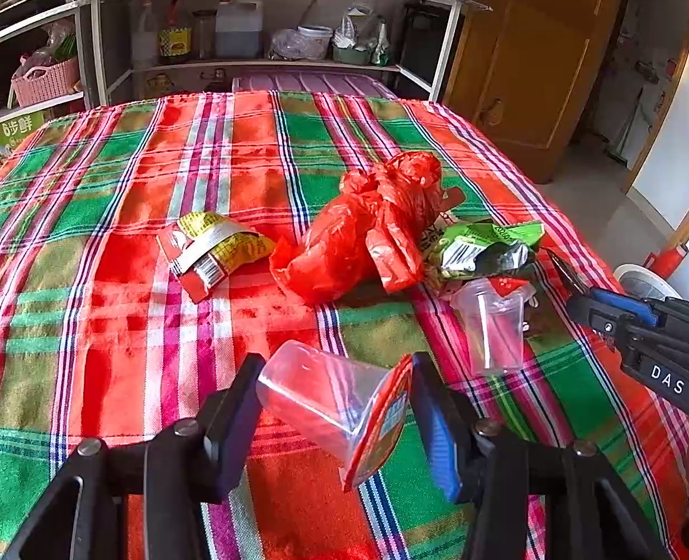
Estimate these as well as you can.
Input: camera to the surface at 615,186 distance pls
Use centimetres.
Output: about 190.1 cm
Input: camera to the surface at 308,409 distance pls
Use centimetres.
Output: about 10.1 cm
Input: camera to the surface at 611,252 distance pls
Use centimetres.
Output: about 123.7 cm
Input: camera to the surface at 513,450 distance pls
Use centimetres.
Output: about 6.6 cm
